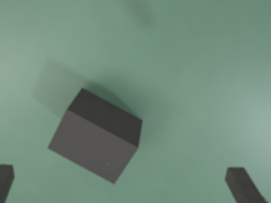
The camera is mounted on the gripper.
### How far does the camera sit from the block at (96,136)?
Close to 21.1 cm.

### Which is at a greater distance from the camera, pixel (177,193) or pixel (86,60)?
Looks like pixel (177,193).

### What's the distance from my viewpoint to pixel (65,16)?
Estimated at 21.7 cm.

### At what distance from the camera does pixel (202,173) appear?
26.3 cm from the camera.

